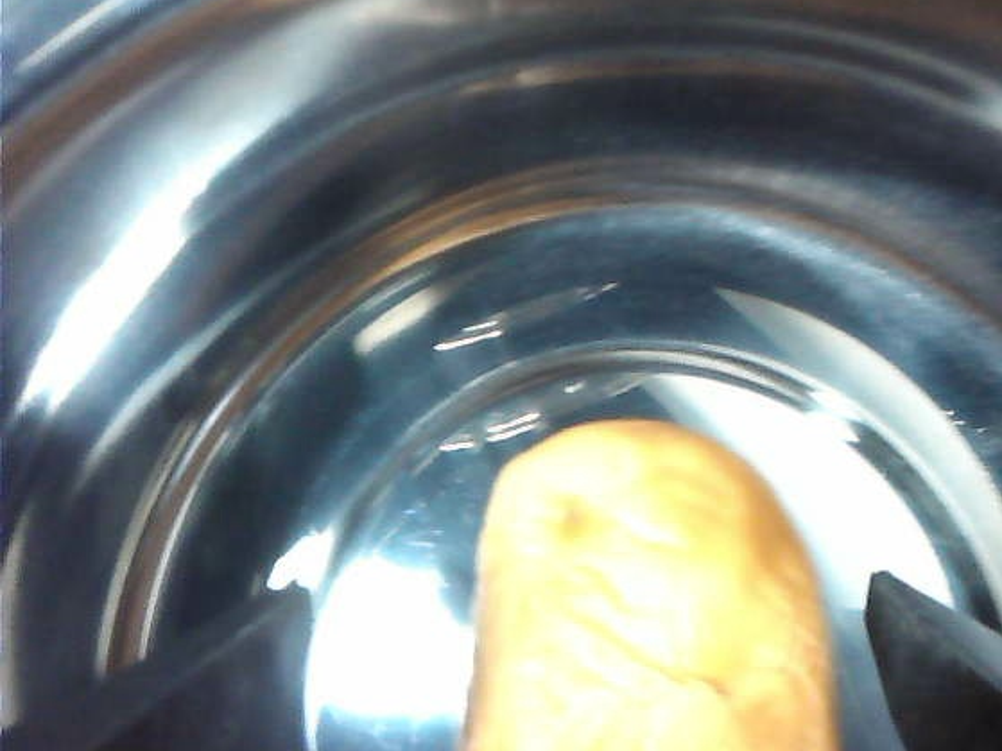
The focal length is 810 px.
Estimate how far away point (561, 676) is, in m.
0.098
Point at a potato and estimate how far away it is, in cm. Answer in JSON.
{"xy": [651, 690], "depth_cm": 9.6}
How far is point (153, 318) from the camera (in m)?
0.124
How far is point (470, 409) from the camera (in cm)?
16.6
